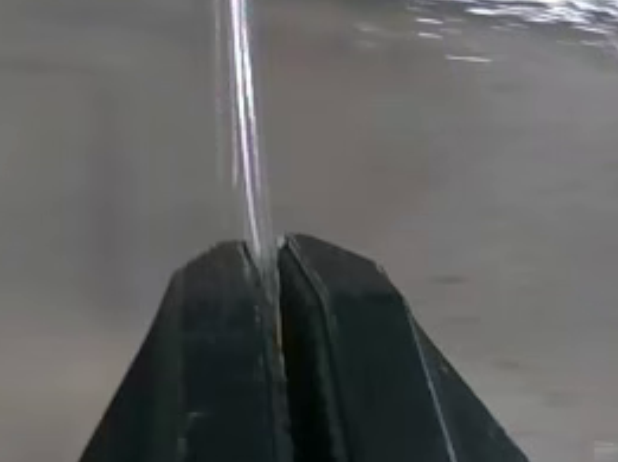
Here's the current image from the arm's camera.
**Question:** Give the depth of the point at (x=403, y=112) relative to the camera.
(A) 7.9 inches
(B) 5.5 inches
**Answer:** (A)

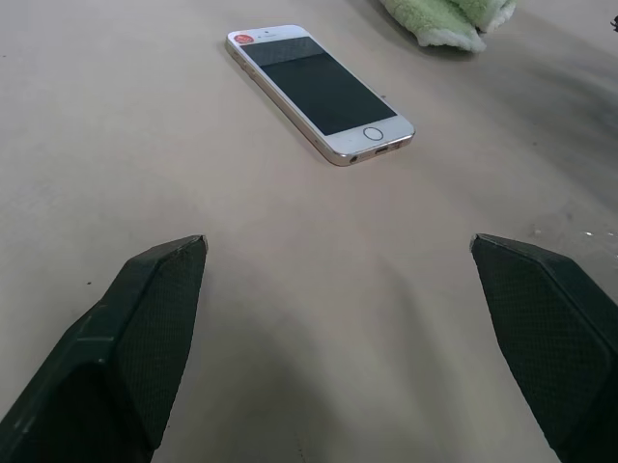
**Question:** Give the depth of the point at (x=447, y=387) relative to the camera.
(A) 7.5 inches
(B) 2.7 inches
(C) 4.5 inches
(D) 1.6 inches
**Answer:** (C)

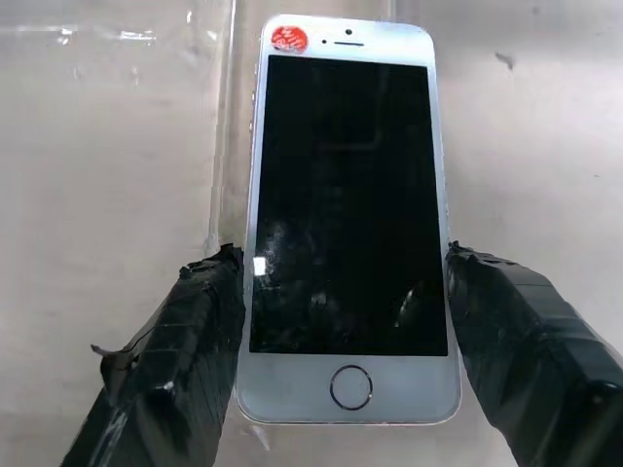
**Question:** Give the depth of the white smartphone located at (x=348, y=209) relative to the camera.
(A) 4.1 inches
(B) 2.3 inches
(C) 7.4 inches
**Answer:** (A)

